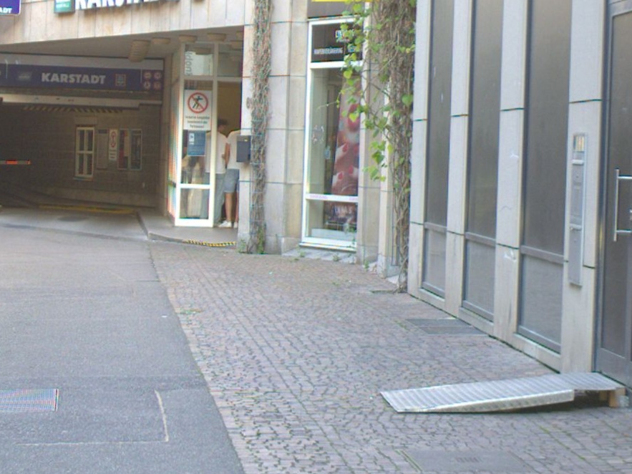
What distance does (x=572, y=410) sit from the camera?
14.2 meters

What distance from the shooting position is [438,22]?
81.3 ft

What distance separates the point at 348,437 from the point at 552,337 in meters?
4.52

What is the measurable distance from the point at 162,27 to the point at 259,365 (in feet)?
74.3

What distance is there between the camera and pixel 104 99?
160 feet

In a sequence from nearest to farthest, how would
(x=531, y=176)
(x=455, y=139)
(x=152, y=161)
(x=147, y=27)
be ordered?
(x=531, y=176) → (x=455, y=139) → (x=147, y=27) → (x=152, y=161)

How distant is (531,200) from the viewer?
59.7 ft

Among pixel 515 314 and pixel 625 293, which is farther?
pixel 515 314

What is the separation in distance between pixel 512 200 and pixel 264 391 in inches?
183

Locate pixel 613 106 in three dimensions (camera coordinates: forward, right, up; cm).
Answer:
(1491, 180, 79)

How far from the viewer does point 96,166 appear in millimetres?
55577

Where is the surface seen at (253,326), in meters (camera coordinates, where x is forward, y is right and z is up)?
(20.22, -0.51, -0.74)

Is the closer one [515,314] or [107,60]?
[515,314]

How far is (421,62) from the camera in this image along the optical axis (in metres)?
25.4

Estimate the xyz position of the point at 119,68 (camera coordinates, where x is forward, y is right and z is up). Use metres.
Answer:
(48.54, -3.89, 3.32)

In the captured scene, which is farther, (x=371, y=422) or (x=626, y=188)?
(x=626, y=188)

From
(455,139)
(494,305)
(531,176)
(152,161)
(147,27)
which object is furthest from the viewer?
(152,161)

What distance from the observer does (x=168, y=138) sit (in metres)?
51.8

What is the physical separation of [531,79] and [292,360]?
294 centimetres

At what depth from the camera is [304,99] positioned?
34.2 meters

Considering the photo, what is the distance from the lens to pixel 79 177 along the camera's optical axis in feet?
186

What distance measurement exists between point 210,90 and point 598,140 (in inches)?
1024

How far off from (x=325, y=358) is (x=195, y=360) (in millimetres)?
922
